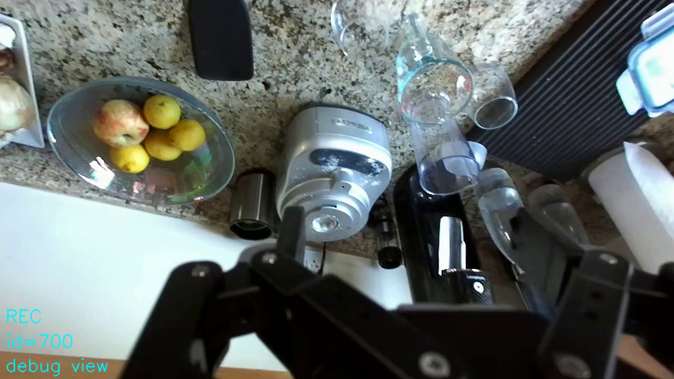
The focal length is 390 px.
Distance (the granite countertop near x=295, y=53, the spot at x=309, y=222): 0.307 metres
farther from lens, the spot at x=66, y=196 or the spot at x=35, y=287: The spot at x=66, y=196
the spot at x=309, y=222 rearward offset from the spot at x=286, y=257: 0.624 metres
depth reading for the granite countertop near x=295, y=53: 0.658 metres
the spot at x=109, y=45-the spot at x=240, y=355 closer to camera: The spot at x=109, y=45
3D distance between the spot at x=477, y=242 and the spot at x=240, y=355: 0.703 metres
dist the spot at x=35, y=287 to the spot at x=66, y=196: 0.182 metres
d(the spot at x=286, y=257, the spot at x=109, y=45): 0.671 metres
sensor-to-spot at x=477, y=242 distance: 1.093 metres
